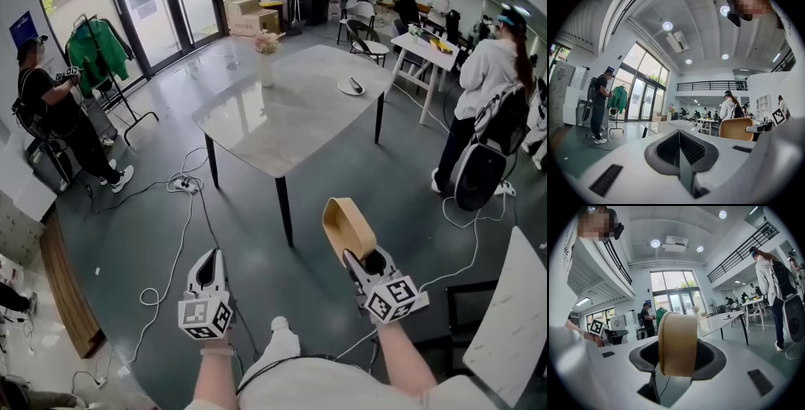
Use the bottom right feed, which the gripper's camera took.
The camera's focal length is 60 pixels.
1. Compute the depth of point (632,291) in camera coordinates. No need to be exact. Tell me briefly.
2.5 m.
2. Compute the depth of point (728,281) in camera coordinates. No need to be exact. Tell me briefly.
3.2 m.
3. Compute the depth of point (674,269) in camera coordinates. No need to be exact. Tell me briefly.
4.1 m.
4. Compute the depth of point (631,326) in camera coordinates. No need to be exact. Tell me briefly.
2.2 m.
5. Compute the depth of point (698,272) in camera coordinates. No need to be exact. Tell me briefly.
4.3 m.
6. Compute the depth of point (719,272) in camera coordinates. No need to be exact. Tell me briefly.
3.4 m.
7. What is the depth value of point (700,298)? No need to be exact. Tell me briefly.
4.2 m, roughly.
